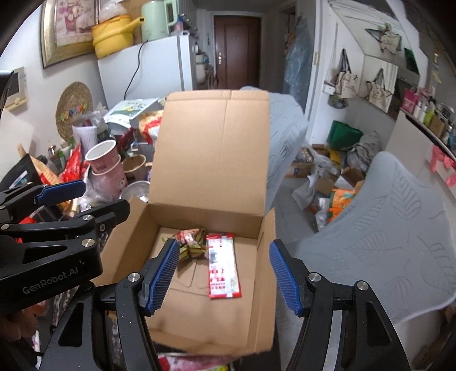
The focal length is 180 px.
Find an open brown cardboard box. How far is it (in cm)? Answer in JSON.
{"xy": [265, 274], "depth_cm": 22.7}
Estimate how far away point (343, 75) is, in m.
1.052
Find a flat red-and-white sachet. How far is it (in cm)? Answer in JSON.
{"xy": [222, 265], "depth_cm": 31.6}
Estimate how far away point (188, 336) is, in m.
0.229
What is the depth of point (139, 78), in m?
0.657
